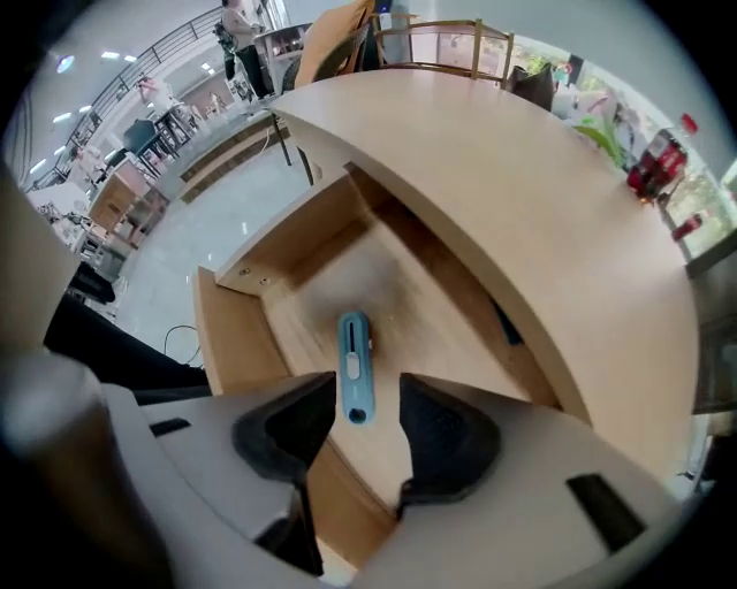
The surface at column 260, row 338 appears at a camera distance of 16.4 centimetres.
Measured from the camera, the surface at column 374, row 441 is 14.2 centimetres away.
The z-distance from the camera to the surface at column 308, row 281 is 19.5 centimetres.
